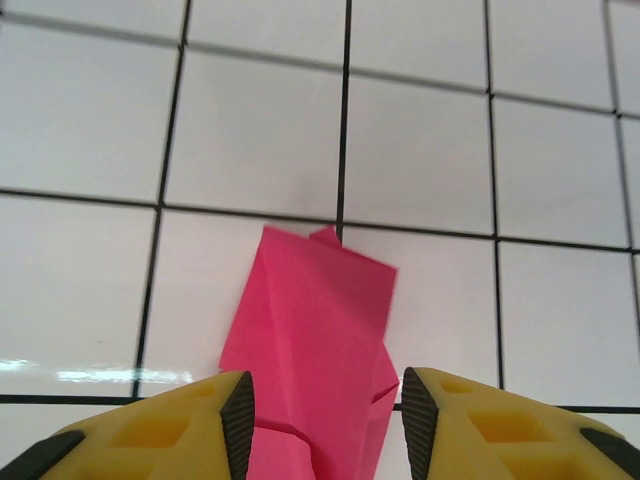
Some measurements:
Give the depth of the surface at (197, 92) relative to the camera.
Somewhere near 22.9 cm.
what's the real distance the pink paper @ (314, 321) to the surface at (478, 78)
19.7 cm
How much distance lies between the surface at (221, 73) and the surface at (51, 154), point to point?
roughly 10.3 cm
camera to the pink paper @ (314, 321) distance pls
The depth is 21.3 cm.
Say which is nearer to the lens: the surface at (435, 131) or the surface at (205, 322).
Looks like the surface at (205, 322).
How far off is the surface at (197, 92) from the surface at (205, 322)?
Roughly 13.2 cm in a straight line.
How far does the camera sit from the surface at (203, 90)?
22.9 cm or so.
